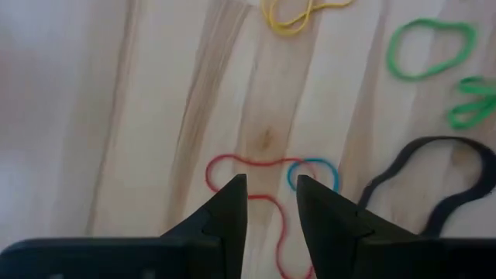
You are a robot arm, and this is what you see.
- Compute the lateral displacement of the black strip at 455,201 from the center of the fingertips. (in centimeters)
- Right: 16.1 cm
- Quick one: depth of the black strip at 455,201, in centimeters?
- 20.7 cm
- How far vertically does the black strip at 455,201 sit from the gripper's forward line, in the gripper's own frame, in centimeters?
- Down: 6.2 cm
